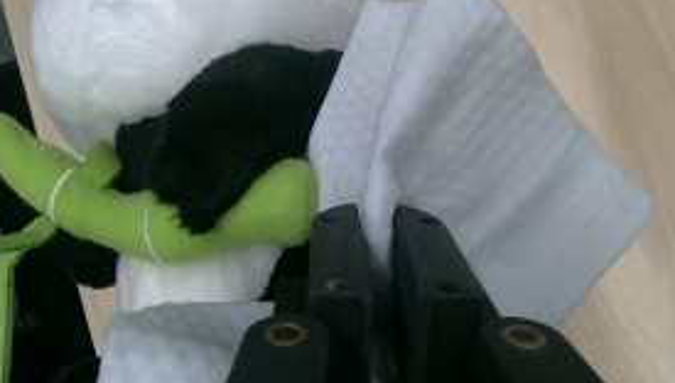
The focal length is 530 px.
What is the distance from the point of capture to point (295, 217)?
0.115 meters

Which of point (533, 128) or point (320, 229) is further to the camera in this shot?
point (533, 128)

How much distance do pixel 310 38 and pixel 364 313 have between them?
0.310ft

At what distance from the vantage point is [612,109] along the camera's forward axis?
0.805ft

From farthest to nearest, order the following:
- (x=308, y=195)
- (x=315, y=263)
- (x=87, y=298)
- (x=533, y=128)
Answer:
(x=87, y=298), (x=533, y=128), (x=308, y=195), (x=315, y=263)

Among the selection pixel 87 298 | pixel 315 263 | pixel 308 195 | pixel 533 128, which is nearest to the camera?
pixel 315 263

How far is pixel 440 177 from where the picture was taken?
0.429 ft

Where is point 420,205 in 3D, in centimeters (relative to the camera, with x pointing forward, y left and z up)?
(13.2, -2.0, -0.3)

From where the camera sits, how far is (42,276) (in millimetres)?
335

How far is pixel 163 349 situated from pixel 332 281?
0.038 metres

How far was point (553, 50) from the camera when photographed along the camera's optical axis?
0.252m

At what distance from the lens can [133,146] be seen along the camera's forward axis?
14.3 centimetres

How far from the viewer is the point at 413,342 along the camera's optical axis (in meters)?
0.082

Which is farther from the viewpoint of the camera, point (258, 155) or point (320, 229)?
point (258, 155)

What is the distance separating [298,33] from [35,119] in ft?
0.574

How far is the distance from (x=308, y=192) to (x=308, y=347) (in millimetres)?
50

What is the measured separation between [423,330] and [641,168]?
205 mm

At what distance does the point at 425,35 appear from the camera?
11.9 cm

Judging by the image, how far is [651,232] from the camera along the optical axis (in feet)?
0.766

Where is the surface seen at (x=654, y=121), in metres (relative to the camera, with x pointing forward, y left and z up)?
(0.244, -0.141, 0.031)

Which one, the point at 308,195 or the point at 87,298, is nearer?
the point at 308,195

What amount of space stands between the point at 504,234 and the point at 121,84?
10.9 cm

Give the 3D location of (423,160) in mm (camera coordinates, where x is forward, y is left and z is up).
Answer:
(126, -20, 7)
